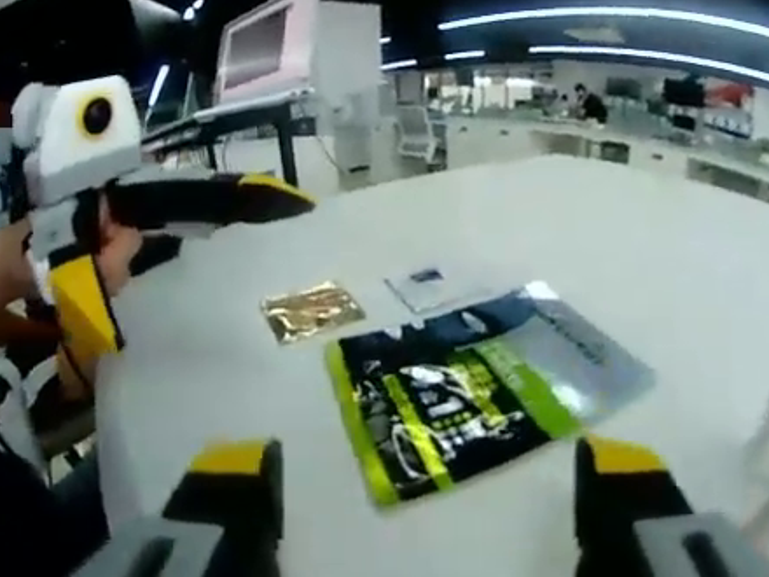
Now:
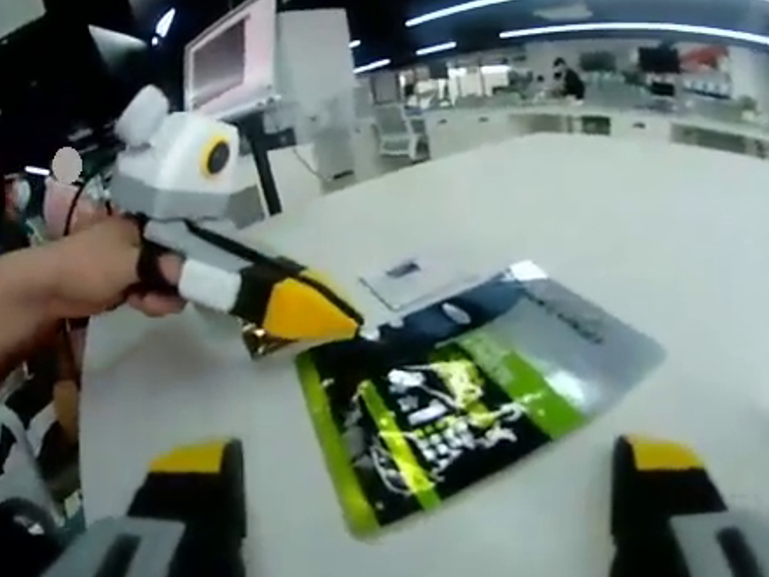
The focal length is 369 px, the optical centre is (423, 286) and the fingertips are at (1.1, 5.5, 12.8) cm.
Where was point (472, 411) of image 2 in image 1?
[486, 411]
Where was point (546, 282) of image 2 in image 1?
[556, 303]
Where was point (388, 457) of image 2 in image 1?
[408, 443]
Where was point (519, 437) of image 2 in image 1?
[524, 435]
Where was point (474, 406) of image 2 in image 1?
[487, 406]
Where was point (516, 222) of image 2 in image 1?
[528, 240]
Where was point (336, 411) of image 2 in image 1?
[361, 399]
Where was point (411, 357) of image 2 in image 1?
[431, 357]
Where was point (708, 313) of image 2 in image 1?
[700, 348]
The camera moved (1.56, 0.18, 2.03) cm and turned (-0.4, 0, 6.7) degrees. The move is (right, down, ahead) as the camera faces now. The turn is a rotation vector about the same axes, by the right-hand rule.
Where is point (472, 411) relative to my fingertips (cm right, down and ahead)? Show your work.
Same point in image 1: (486, 411)
Lens distortion: small
Without the rotation = (486, 411) rotated by (0.4, 0, -6.7) degrees = (500, 400)
Disparity in x = 500 - 472 = 28 px
Pixels from centre = 500 - 423 = 77 px
Depth = (focal length * move right - pixels from centre * move ahead) / disparity = (369 * 1.56 - 77 * 2.03) / 28 = (575.64 - 156.31) / 28 = 419.33 / 28 = 15.0 cm
Right of the camera: about 2.1 cm
Down from the camera: about 5.4 cm
Offset = (right, down, depth) - fingertips = (2.1, 5.4, 15.0) - (1.1, 5.5, 12.8) = (1.0, -0.1, 2.2) cm
Between the fingers? no
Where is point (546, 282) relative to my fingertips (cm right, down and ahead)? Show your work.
Same point in image 1: (556, 303)
Lens distortion: too large to triangulate
Depth: about 23.5 cm
Right of the camera: about 8.2 cm
Down from the camera: about -0.2 cm
Offset = (right, down, depth) - fingertips = (8.2, -0.2, 23.5) - (1.1, 5.5, 12.8) = (7.1, -5.7, 10.7) cm
Between the fingers? no
